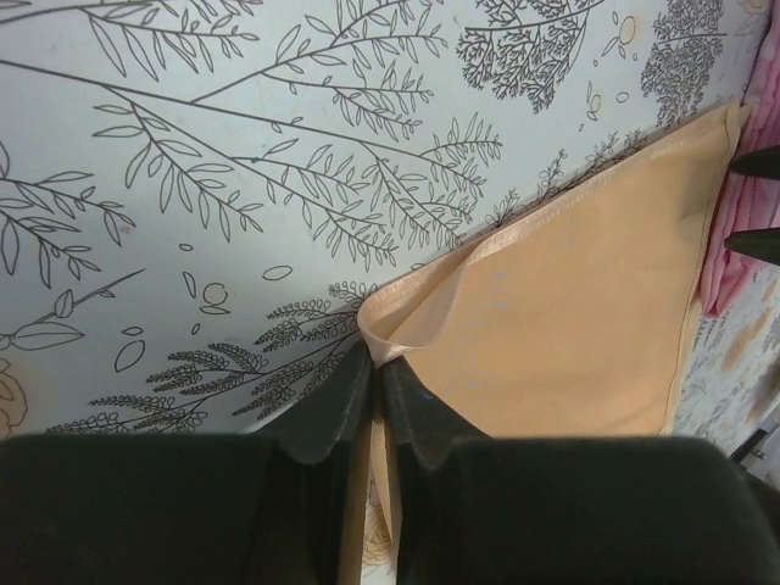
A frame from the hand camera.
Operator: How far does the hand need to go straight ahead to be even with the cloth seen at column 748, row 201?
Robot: 121mm
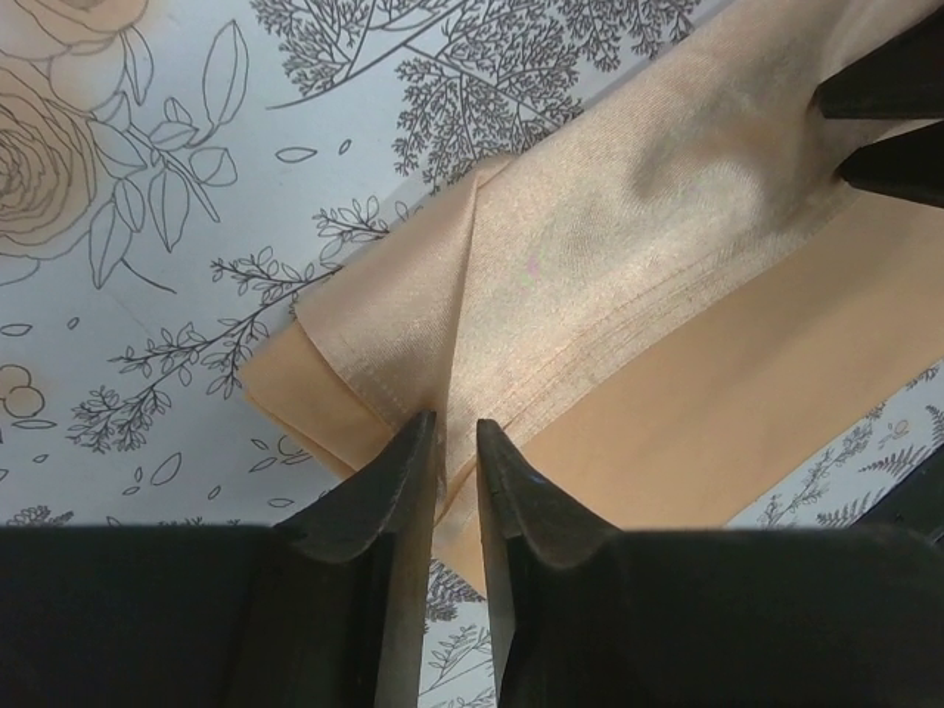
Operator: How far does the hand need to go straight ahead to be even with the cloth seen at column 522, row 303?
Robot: 33mm
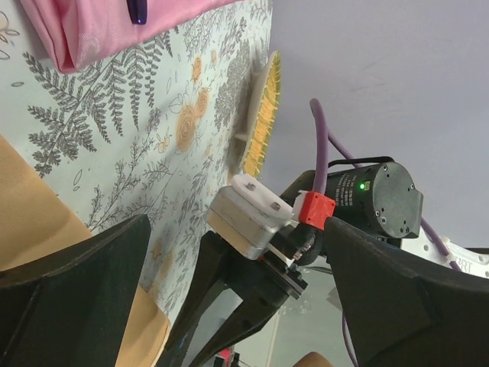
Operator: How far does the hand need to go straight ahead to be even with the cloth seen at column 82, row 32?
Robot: 40mm
